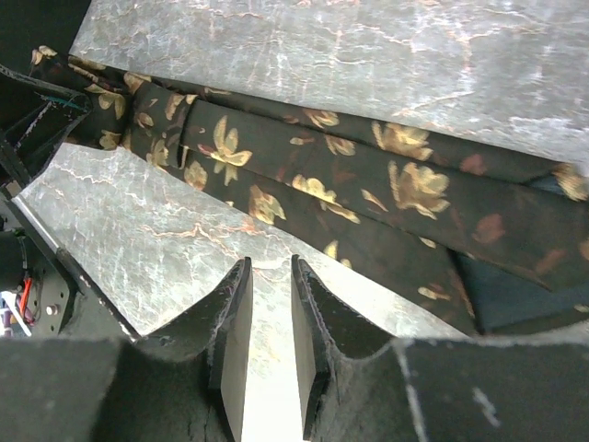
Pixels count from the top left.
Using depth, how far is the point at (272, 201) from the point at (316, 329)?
6.0 inches.
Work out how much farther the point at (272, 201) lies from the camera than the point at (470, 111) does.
2.0 inches.
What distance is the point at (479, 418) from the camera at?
1.2 inches.
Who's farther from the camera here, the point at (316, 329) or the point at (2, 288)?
The point at (2, 288).
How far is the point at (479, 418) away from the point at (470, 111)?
6.9 inches.
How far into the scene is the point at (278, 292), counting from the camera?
9.4 inches.
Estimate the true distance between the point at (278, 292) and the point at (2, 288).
12.3 inches.
